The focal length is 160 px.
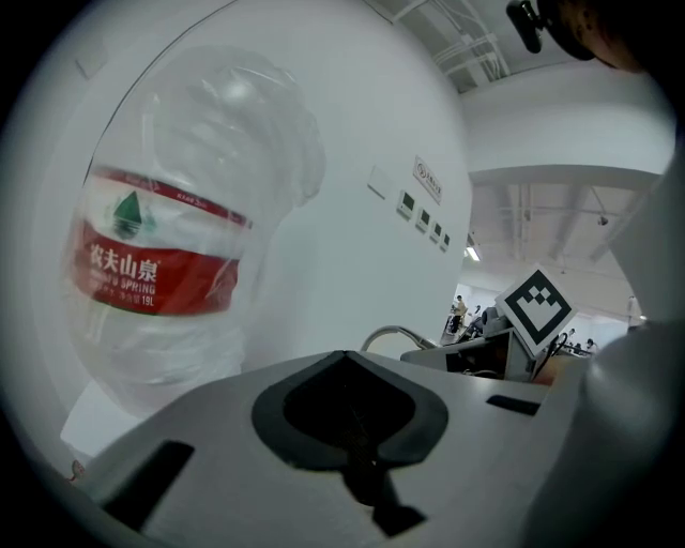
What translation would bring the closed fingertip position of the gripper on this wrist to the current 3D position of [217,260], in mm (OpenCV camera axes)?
(-118, -64, 12)

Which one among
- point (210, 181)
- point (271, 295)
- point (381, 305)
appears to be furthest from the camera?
point (381, 305)

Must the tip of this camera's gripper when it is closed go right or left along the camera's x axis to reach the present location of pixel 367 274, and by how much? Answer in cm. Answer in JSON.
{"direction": "right", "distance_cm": 7.6}

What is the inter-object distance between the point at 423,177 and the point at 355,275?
57.2cm

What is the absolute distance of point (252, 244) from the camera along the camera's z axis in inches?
6.52

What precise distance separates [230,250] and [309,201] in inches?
11.72

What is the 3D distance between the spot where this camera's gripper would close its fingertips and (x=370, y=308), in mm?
470

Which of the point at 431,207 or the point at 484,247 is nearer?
the point at 431,207

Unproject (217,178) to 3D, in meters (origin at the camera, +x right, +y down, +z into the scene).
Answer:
(-0.099, -0.076, 0.099)

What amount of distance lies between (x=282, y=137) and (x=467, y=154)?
5.320 ft

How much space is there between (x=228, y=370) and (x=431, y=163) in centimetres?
104.5

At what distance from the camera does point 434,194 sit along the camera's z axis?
2.281 feet

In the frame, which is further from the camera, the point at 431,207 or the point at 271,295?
the point at 431,207

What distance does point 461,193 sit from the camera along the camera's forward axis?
0.912 m

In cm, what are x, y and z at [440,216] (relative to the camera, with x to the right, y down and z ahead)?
(52.2, -30.0, 75.6)

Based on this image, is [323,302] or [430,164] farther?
[430,164]

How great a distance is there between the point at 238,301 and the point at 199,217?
0.110m

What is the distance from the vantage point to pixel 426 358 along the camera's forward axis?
15.5 cm

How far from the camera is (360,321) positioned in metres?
0.545

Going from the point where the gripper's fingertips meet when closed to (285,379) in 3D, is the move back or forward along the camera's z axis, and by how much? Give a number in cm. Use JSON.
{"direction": "back", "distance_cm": 4.3}

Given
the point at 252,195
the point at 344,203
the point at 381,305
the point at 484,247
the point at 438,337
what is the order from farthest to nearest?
the point at 484,247 → the point at 438,337 → the point at 381,305 → the point at 344,203 → the point at 252,195

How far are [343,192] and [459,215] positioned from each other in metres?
0.937

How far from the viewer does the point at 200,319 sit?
0.119 meters

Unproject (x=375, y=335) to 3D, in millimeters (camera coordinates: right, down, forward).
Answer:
(46, 89, 217)

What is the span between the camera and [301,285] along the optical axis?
0.410m

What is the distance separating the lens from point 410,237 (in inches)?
24.77

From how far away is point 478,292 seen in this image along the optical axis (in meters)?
5.151
